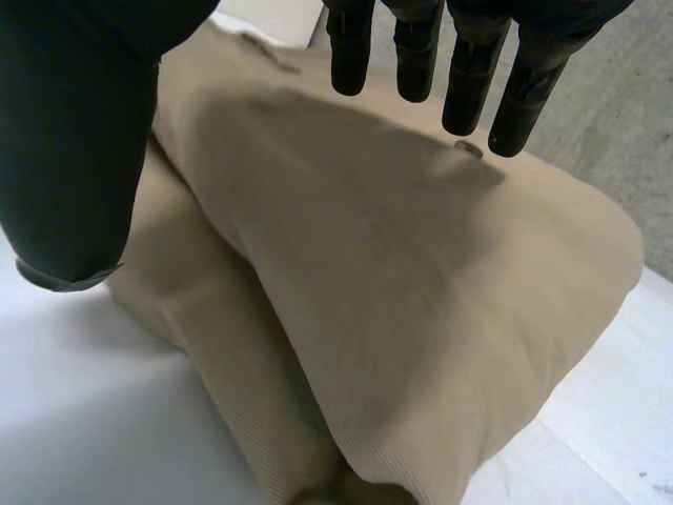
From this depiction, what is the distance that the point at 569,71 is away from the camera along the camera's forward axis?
609 millimetres

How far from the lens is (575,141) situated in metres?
0.614

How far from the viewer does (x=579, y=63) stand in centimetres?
59.9

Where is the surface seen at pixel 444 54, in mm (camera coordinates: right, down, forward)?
(196, -344, 727)

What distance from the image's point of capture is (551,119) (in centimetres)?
63.1

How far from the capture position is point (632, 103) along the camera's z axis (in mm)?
566

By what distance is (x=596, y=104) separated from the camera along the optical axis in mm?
592

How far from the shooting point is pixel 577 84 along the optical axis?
60.4cm

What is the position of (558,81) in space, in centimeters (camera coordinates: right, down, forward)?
(34.0, -25.2, 61.8)

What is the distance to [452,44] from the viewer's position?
71.4 centimetres

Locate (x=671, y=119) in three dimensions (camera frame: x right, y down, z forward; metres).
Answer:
(0.447, -0.171, 0.542)

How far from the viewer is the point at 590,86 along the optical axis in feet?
1.949
